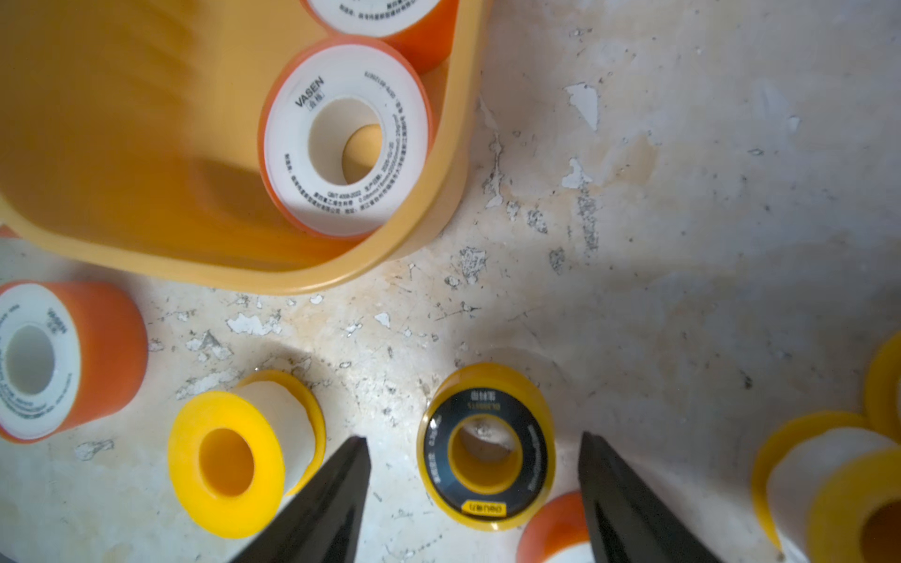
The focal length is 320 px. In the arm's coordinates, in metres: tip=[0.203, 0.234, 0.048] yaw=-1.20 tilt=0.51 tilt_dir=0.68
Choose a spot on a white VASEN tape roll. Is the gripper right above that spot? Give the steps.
White VASEN tape roll: at (348, 85)
Where the gripper would land: (473, 418)
Gap right in the picture ≈ -0.045 m
Gap up in the picture ≈ 0.116 m
Picture right, in the arm's axes = (cos(yaw), sin(yaw)) = (cos(-1.20), sin(-1.20)) = (0.362, -0.932)
Picture up, in the arm's axes = (-sin(yaw), cos(yaw)) = (0.932, 0.362)
Move = gap right × picture right + gap up × picture up = -0.045 × (0.362, -0.932) + 0.116 × (0.932, 0.362) = (0.092, 0.084) m
Goal = tip + move = (0.203, 0.234) + (0.092, 0.084) = (0.295, 0.318) m
Distance to move = √(0.092² + 0.084²) = 0.125 m
Lined up (within 0.02 m)? 0.125 ≥ 0.02, so no
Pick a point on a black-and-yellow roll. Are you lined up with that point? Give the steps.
Black-and-yellow roll: at (489, 495)
Where the gripper would land: (473, 418)
Gap right in the picture ≈ 0.006 m
Gap up in the picture ≈ -0.028 m
Picture right, in the arm's axes = (cos(yaw), sin(yaw)) = (cos(-1.20), sin(-1.20)) = (0.362, -0.932)
Picture up, in the arm's axes = (-sin(yaw), cos(yaw)) = (0.932, 0.362)
Move = gap right × picture right + gap up × picture up = 0.006 × (0.362, -0.932) + (-0.028) × (0.932, 0.362) = (-0.024, -0.016) m
Goal = tip + move = (0.203, 0.234) + (-0.024, -0.016) = (0.179, 0.218) m
Distance to move = √((-0.024)² + (-0.016)²) = 0.029 m
Lined up (within 0.02 m)? 0.029 ≥ 0.02, so no
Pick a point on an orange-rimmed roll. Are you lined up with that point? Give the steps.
Orange-rimmed roll: at (92, 380)
Where the gripper would land: (473, 418)
Gap right in the picture ≈ -0.177 m
Gap up in the picture ≈ 0.006 m
Picture right, in the arm's axes = (cos(yaw), sin(yaw)) = (cos(-1.20), sin(-1.20)) = (0.362, -0.932)
Picture up, in the arm's axes = (-sin(yaw), cos(yaw)) = (0.932, 0.362)
Move = gap right × picture right + gap up × picture up = -0.177 × (0.362, -0.932) + 0.006 × (0.932, 0.362) = (-0.058, 0.167) m
Goal = tip + move = (0.203, 0.234) + (-0.058, 0.167) = (0.145, 0.401) m
Distance to move = √((-0.058)² + 0.167²) = 0.177 m
Lined up (within 0.02 m)? 0.177 ≥ 0.02, so no
